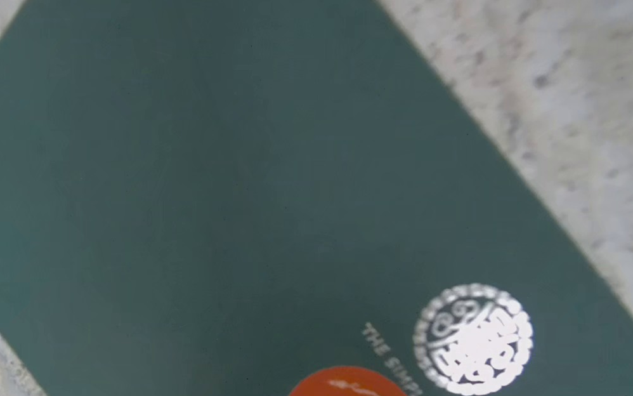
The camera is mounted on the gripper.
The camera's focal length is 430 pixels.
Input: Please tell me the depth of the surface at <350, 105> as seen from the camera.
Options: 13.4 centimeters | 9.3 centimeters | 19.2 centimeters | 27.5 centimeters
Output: 9.3 centimeters
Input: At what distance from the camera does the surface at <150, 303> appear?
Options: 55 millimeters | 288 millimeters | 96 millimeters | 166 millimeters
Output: 96 millimeters
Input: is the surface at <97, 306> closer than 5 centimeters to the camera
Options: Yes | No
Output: No
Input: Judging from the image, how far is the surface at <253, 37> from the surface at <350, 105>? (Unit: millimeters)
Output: 24 millimeters.
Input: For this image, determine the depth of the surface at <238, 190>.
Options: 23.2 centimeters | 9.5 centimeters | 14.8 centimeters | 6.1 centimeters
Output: 9.5 centimeters
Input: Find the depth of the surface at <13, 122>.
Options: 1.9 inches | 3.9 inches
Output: 3.9 inches
